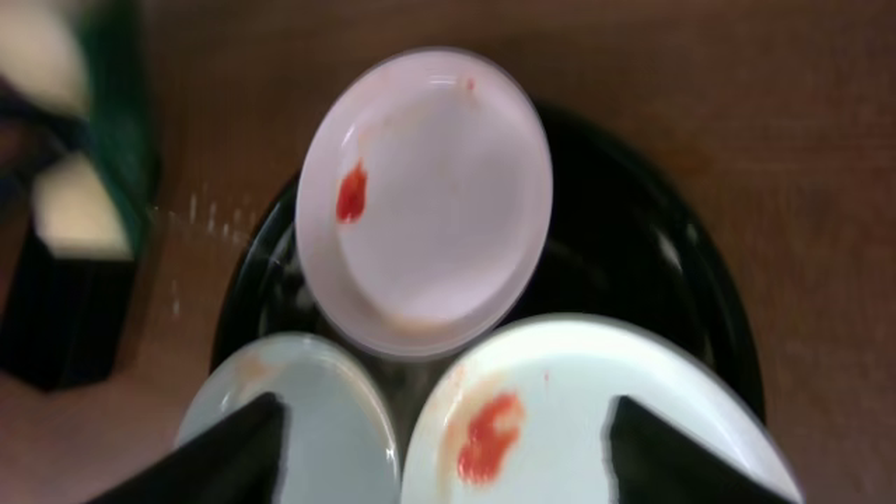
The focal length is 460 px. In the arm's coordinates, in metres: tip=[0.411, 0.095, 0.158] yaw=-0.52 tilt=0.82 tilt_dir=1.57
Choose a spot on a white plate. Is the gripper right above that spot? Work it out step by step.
White plate: pixel (567, 361)
Going straight down, the gripper lands at: (590, 392)
Error right in the picture ~ -0.010 m
Error up in the picture ~ 0.014 m
Picture right, in the arm's axes = (cos(yaw), sin(yaw)) = (cos(-0.52), sin(-0.52)) = (0.868, -0.497)
Picture up, in the arm's axes = (-sin(yaw), cos(yaw)) = (0.497, 0.868)
Move = error right * picture right + error up * picture up = -0.010 * (0.868, -0.497) + 0.014 * (0.497, 0.868) = (-0.002, 0.017) m
Goal = tip + move = (0.411, 0.095) + (-0.002, 0.017) = (0.409, 0.112) m
Length of the move = sqrt((-0.002)**2 + 0.017**2) = 0.017 m
Lined up (within 0.02 m)? 0.017 < 0.02, so yes
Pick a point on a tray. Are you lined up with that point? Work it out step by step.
Tray: pixel (630, 268)
Going straight down, the gripper lands at: (590, 392)
Error right in the picture ~ 0.023 m
Error up in the picture ~ 0.061 m
Picture right, in the arm's axes = (cos(yaw), sin(yaw)) = (cos(-0.52), sin(-0.52)) = (0.868, -0.497)
Picture up, in the arm's axes = (-sin(yaw), cos(yaw)) = (0.497, 0.868)
Move = error right * picture right + error up * picture up = 0.023 * (0.868, -0.497) + 0.061 * (0.497, 0.868) = (0.050, 0.042) m
Goal = tip + move = (0.411, 0.095) + (0.050, 0.042) = (0.461, 0.137) m
Length of the move = sqrt(0.050**2 + 0.042**2) = 0.065 m
Lined up (within 0.02 m)? 0.065 >= 0.02, so no
